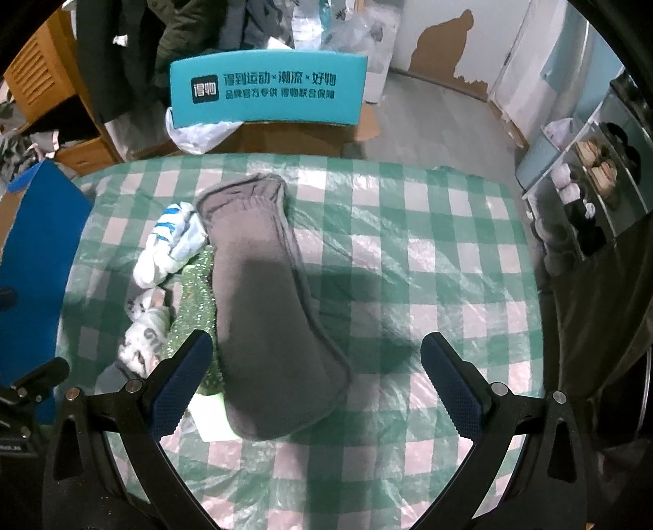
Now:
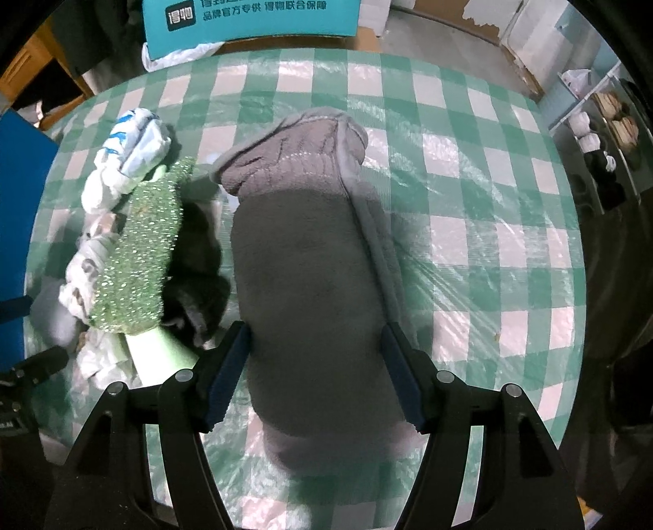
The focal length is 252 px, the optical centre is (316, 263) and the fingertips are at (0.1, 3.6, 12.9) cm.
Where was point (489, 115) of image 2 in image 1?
[464, 212]
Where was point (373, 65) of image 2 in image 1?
[373, 175]
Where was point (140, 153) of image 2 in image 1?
[188, 243]
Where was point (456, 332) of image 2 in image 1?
[427, 387]
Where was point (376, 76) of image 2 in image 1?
[375, 186]
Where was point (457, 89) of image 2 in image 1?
[439, 192]
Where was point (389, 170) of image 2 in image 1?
[380, 270]
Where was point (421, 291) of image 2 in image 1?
[401, 360]
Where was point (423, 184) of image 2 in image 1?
[406, 280]
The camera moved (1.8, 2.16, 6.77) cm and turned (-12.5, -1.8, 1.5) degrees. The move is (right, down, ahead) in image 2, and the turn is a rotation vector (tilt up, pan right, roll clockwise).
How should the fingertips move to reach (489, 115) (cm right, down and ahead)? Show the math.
Same point in image 1: (464, 212)
Lens distortion: too large to triangulate
Depth ~ 16.8 cm
Right of the camera ~ 16.6 cm
Down from the camera ~ -14.2 cm
From the fingertips = (right, down, depth) - fingertips = (16.6, -14.2, 16.8) - (0.1, 3.6, 12.9) = (16.5, -17.8, 3.9) cm
If I closed now, would that point be between the fingertips? no
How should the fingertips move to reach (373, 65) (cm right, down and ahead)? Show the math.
Same point in image 1: (373, 175)
Lens distortion: too large to triangulate
Depth ~ 17.0 cm
Right of the camera ~ 5.1 cm
Down from the camera ~ -17.8 cm
From the fingertips = (right, down, depth) - fingertips = (5.1, -17.8, 17.0) - (0.1, 3.6, 12.9) = (5.0, -21.4, 4.1) cm
If I closed now, would that point be between the fingertips? no
